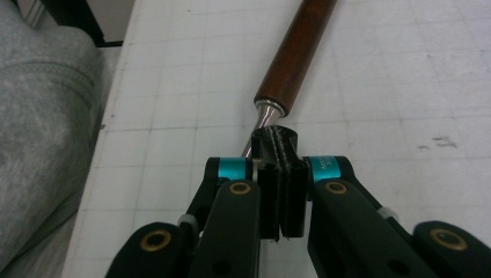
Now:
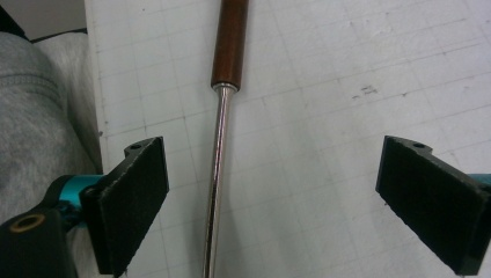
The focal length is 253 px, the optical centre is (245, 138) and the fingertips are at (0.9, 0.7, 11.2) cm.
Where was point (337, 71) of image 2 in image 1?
[401, 109]
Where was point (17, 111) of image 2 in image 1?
[31, 99]
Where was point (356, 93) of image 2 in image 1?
[424, 142]
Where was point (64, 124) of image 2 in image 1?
[72, 124]
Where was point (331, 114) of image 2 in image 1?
[384, 162]
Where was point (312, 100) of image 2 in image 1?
[359, 139]
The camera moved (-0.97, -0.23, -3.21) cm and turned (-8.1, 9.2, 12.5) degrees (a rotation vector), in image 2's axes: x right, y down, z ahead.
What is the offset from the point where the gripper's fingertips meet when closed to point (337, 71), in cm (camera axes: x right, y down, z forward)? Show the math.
Same point in image 1: (401, 109)
Lens distortion: small
With the camera's turn undone = (401, 109) rotated by (8.1, -9.2, -12.5) degrees = (341, 48)
Disparity in y = 48 − 71 = -23 px
Pixels from centre = 48 − 138 = -90 px
Depth = (focal length × move down − pixels from centre × move ahead) / disparity = (253 × (-0.23) − (-90) × (-3.21)) / (-23) = (-58.19 − 288.9) / (-23) = -347.09 / (-23) = 15.1 cm
Right of the camera = (x − centre x) × depth / focal length = (337 − 245) × 15.1 / 253 = 5.5 cm
Down from the camera = (y − centre y) × depth / focal length = (71 − 138) × 15.1 / 253 = -4.0 cm
Offset = (right, down, depth) − fingertips = (5.5, -4.0, 15.1) − (0.9, 0.7, 11.2) = (4.6, -4.7, 3.9) cm
Would the fingertips close on that exact spot? no
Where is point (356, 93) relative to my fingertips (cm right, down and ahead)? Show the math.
Same point in image 1: (424, 142)
Lens distortion: small
With the camera's turn undone = (424, 142) rotated by (8.1, -9.2, -12.5) degrees = (365, 76)
Disparity in y = 76 − 93 = -17 px
Pixels from centre = 76 − 138 = -62 px
Depth = (focal length × move down − pixels from centre × move ahead) / disparity = (253 × (-0.23) − (-62) × (-3.21)) / (-17) = (-58.19 − 199.02) / (-17) = -257.21 / (-17) = 15.1 cm
Right of the camera = (x − centre x) × depth / focal length = (356 − 245) × 15.1 / 253 = 6.6 cm
Down from the camera = (y − centre y) × depth / focal length = (93 − 138) × 15.1 / 253 = -2.7 cm
Offset = (right, down, depth) − fingertips = (6.6, -2.7, 15.1) − (0.9, 0.7, 11.2) = (5.7, -3.4, 3.9) cm
Would the fingertips close on that exact spot? no
